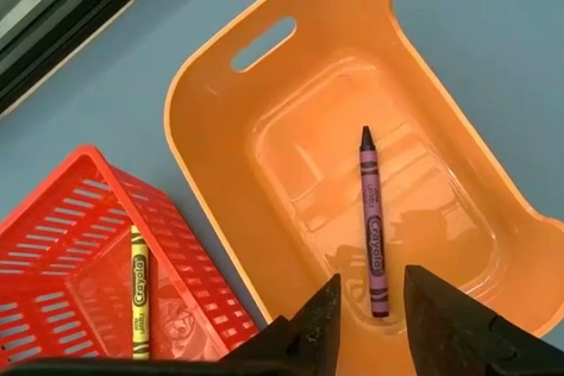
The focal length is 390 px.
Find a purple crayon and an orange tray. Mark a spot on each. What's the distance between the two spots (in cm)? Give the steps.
Purple crayon: at (373, 232), depth ≈ 18.7 cm
Orange tray: at (514, 238), depth ≈ 16.6 cm
Offset across the image ≈ 5.9 cm
Depth offset = 18.7 - 16.6 = 2.1 cm
Total distance = sqrt(offset across the image^2 + depth offset^2) = sqrt(5.9^2 + 2.1^2) = 6.3 cm
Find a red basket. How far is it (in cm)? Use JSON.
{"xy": [39, 262], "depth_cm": 21.1}
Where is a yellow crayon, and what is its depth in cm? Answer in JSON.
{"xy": [135, 292], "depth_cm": 21.9}
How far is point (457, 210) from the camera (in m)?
0.18
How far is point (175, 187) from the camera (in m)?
0.23
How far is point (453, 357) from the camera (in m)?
0.07
